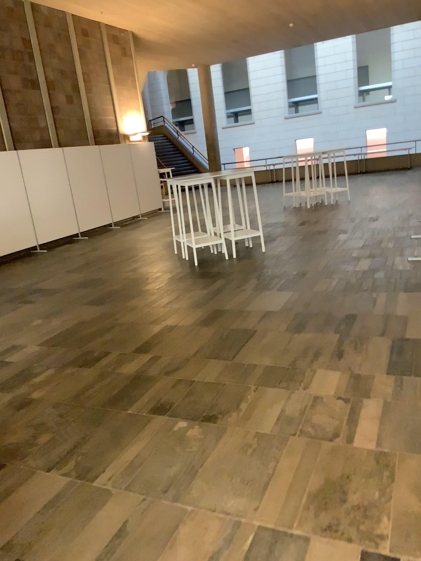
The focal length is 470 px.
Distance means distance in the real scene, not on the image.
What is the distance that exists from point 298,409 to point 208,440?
0.55 metres

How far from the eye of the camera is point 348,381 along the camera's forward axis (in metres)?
2.88

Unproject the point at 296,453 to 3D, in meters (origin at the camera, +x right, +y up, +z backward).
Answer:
(0.42, -0.88, -2.29)

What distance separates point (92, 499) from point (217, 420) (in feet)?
2.61

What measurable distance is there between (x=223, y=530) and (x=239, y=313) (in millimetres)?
2522

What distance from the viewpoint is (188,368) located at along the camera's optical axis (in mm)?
3330

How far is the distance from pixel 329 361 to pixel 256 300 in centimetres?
151

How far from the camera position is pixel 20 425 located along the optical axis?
9.30 feet

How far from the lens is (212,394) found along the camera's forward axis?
2934 millimetres

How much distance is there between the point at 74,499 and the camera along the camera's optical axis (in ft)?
7.05

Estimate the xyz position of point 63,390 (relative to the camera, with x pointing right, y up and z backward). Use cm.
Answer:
(-101, -80, -321)

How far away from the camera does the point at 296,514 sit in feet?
6.27

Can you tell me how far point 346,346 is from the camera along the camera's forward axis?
11.1ft

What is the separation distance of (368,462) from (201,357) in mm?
1559

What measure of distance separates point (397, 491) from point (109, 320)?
312cm

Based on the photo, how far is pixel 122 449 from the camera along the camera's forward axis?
2480 millimetres

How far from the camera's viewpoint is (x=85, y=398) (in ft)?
10.0

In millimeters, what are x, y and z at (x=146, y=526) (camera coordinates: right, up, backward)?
(-262, -1053, -1950)
